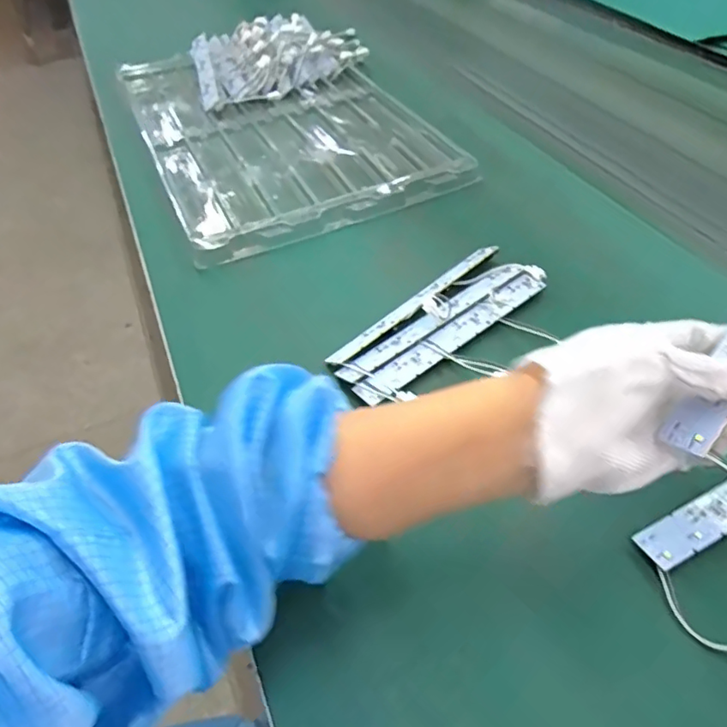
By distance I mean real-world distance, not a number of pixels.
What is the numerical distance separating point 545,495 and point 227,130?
2.031ft

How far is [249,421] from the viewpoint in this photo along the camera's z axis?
27.0 cm

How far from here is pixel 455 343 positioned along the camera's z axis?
440mm

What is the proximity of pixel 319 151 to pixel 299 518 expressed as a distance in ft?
1.74

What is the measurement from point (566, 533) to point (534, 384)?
0.411 feet

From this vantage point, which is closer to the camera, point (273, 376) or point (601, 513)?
point (273, 376)

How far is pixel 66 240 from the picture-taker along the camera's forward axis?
1611 mm

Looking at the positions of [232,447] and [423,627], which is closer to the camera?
[232,447]

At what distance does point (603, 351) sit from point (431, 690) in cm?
19.9

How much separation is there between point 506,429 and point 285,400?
10.7 centimetres

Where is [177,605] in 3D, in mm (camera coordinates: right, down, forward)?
(-77, 100, 229)

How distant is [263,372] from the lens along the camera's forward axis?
0.28m

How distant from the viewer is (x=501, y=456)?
26.0 cm

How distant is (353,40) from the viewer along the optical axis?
2.867ft

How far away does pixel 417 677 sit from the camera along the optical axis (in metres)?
0.30

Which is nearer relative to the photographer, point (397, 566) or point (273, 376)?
point (273, 376)

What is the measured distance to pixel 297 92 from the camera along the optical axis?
0.77 m

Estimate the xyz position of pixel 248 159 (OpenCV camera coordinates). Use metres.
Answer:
(-0.134, -0.237, 0.647)

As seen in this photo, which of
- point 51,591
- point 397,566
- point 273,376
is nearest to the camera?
point 51,591

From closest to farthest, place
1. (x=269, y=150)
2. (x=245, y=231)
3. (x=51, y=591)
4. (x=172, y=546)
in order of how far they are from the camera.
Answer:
(x=51, y=591), (x=172, y=546), (x=245, y=231), (x=269, y=150)

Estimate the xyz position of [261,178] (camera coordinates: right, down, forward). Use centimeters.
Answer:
(-11.6, -20.8, 62.8)

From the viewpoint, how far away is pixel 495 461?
262 mm

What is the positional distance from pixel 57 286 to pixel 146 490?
5.024 ft
